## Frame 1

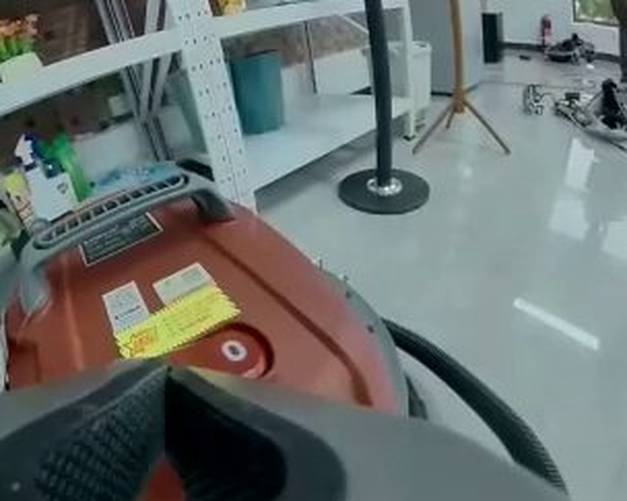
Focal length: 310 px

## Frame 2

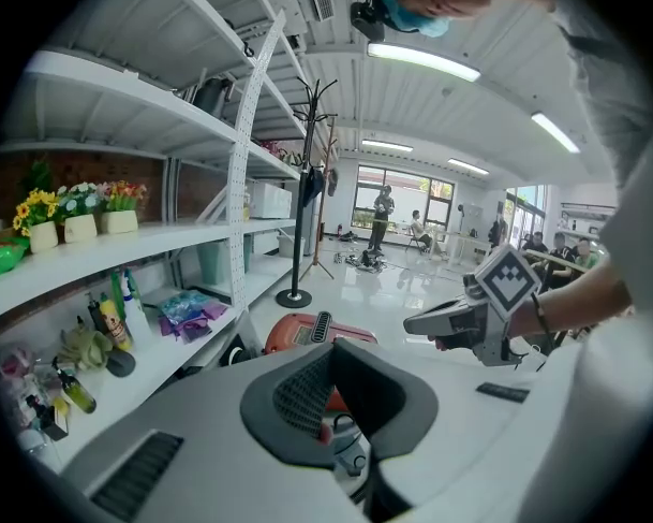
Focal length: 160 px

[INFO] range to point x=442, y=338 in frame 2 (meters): 0.21
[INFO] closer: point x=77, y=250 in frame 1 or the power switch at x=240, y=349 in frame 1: power switch at x=240, y=349 in frame 1
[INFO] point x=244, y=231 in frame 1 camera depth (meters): 0.20
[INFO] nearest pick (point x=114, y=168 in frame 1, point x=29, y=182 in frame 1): point x=29, y=182 in frame 1
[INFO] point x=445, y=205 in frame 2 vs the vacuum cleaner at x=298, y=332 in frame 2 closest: vacuum cleaner at x=298, y=332 in frame 2
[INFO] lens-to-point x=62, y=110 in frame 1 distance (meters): 0.83
